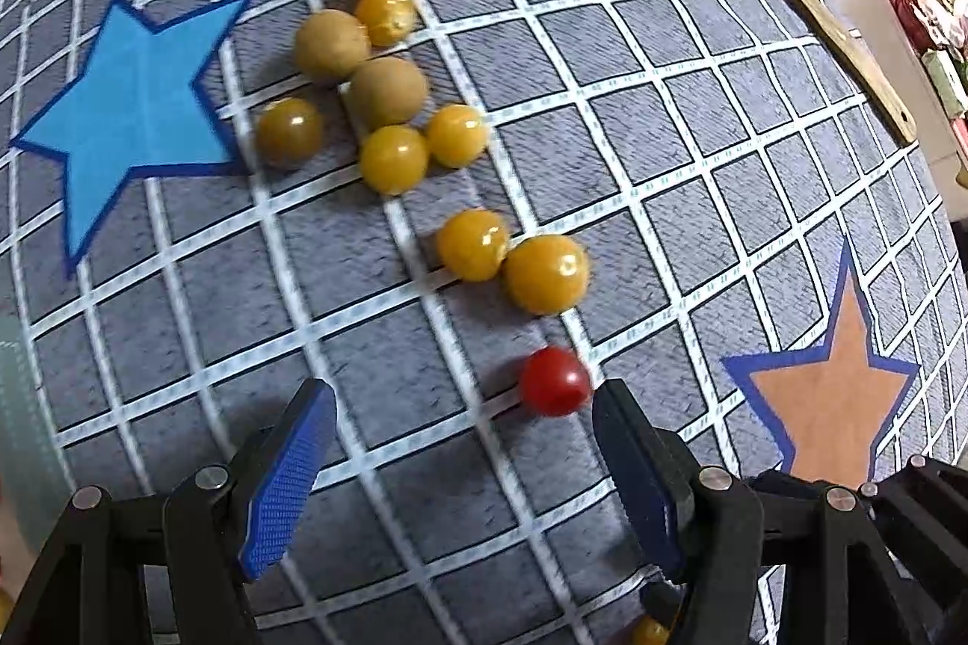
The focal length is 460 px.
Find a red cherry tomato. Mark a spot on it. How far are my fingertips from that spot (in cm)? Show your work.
Where the fingertips would meet: at (461, 383), depth ~ 13.1 cm
Red cherry tomato: at (554, 381), depth ~ 12.3 cm
Forward = object depth - fingertip depth = 12.3 - 13.1 = -0.8 cm
Right of the fingertips ~ 2.6 cm
Down from the fingertips ~ -0.2 cm
Total distance = sqrt(forward**2 + right**2 + down**2) = sqrt((-0.8)**2 + 2.6**2 + (-0.2)**2) = 2.7 cm
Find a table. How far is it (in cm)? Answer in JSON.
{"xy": [646, 113], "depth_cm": 16.0}
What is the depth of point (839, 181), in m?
0.171
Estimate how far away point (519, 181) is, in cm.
14.8
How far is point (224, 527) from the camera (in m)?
0.063
